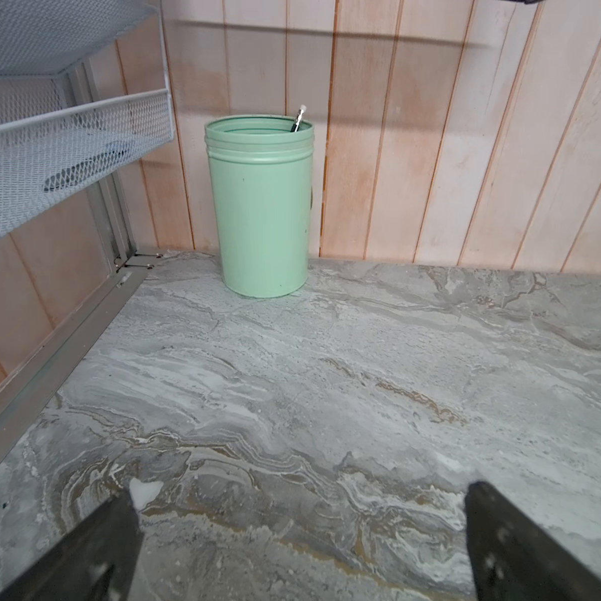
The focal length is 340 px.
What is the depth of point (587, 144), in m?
0.39
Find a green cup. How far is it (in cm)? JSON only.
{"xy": [260, 207], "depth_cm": 32.8}
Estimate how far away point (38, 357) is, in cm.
30.6
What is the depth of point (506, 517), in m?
0.08
